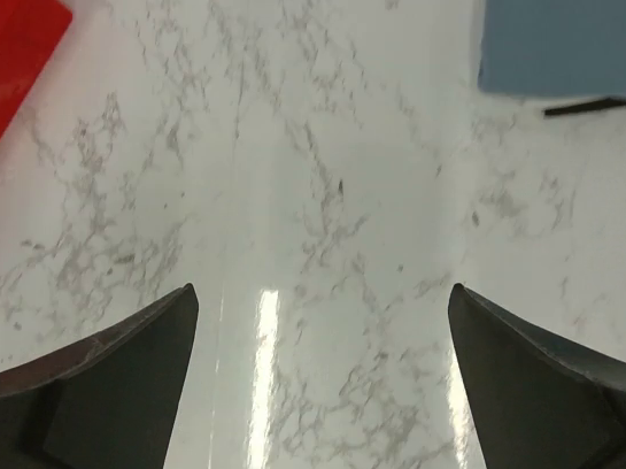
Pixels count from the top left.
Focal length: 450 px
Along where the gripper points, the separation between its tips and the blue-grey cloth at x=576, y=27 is 0.29 metres.
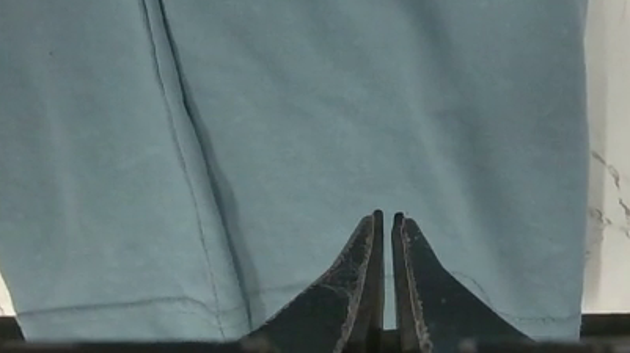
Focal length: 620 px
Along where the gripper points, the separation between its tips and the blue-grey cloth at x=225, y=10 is 0.09 metres.
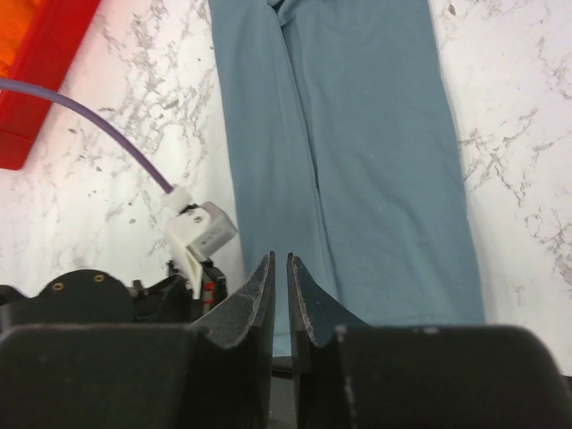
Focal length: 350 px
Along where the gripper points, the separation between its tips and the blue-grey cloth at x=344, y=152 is 0.22 metres.
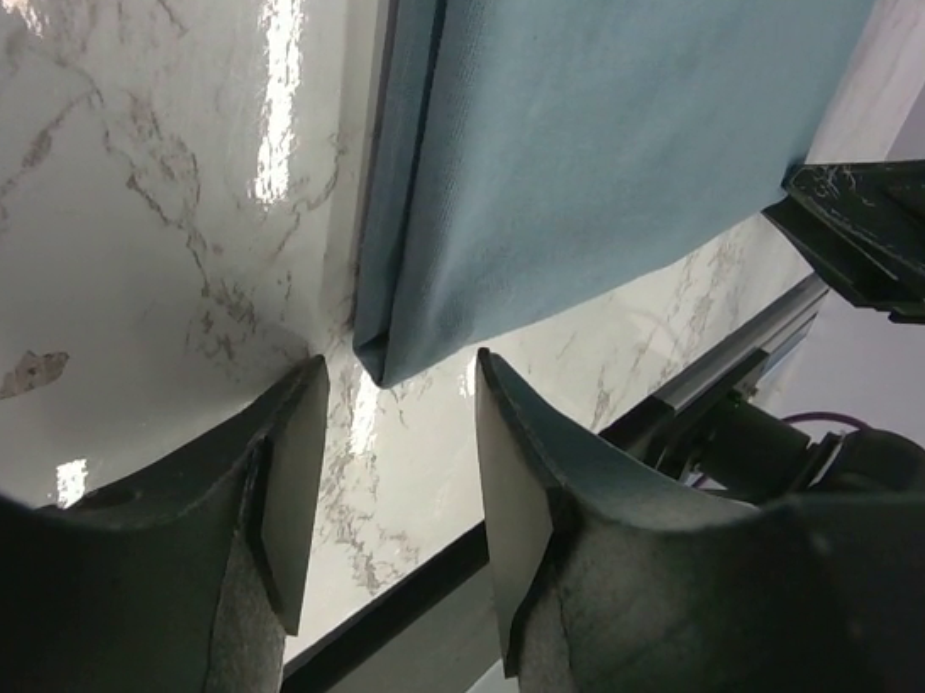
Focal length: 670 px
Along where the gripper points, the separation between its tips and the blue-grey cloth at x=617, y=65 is 0.06 metres.
